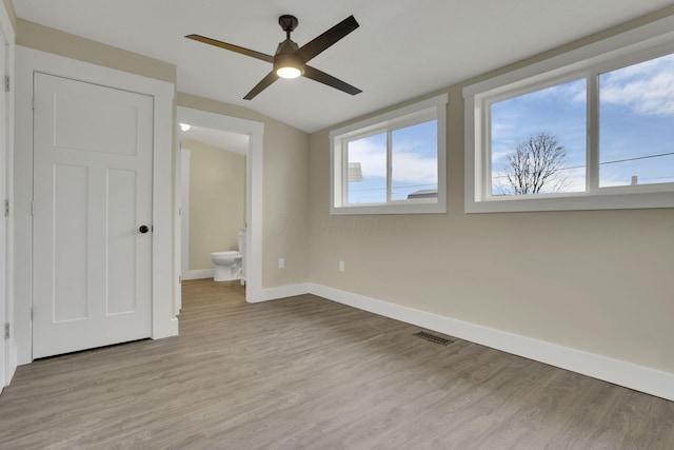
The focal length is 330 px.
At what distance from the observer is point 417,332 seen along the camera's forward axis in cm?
300

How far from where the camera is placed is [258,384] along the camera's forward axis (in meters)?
2.02

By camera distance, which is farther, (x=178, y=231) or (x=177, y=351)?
(x=178, y=231)

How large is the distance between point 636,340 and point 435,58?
7.71 feet

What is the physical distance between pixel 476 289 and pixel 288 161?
2.81 meters

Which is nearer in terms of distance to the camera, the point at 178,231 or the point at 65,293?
the point at 65,293

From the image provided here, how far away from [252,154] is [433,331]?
285cm

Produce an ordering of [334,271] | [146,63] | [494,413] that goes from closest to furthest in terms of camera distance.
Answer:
[494,413] → [146,63] → [334,271]

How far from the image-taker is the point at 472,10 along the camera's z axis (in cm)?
205

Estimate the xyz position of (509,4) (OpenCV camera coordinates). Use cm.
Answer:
(103, -132, 196)

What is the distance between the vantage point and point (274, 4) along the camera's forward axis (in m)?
2.12

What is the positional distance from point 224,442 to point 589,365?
2.27m

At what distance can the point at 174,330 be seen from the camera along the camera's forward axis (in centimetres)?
286

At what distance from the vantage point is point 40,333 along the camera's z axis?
2.34 metres

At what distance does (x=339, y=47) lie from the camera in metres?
2.55

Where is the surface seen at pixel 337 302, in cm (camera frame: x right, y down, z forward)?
(1, 97, 409)

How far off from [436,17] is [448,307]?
2294mm

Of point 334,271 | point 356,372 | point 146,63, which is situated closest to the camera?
point 356,372

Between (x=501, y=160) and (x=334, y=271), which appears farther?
(x=334, y=271)

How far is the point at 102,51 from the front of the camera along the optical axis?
2562mm

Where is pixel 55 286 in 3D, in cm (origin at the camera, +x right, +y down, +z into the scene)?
(-206, 45, 240)

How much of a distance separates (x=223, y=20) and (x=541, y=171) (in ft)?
8.49

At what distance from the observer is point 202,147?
5.88 m
